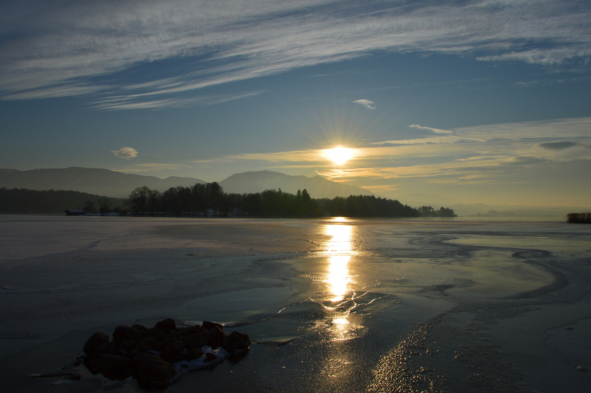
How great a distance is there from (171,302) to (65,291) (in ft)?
8.53

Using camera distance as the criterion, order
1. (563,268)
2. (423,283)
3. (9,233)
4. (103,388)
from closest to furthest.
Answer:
(103,388), (423,283), (563,268), (9,233)

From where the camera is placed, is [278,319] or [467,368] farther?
[278,319]

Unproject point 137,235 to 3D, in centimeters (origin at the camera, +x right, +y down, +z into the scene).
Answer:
(-1016, 251, 2148)

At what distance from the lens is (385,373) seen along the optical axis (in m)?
3.98

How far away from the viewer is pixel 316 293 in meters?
7.63

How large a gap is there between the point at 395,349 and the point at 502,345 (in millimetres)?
1541

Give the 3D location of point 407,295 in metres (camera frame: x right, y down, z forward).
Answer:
(2.49, 2.20, 7.47)

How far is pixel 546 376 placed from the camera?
153 inches

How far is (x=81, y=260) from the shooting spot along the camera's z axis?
1111 centimetres

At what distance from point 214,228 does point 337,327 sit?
89.2ft

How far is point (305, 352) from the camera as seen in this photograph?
14.8ft

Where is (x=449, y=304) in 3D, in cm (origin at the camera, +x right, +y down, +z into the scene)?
(311, 218, 676)

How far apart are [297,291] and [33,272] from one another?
7.28 metres

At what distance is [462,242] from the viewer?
63.4 feet

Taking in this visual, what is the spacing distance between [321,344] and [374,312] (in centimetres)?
180

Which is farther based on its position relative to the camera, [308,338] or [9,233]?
[9,233]

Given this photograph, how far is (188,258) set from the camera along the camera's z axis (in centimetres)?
1220

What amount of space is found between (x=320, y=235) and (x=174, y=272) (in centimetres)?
1666

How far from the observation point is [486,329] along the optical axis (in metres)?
5.38

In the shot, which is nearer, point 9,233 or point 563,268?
point 563,268

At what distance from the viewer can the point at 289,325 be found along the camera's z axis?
5.57 metres

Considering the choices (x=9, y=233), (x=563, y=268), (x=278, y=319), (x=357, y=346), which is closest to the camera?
(x=357, y=346)
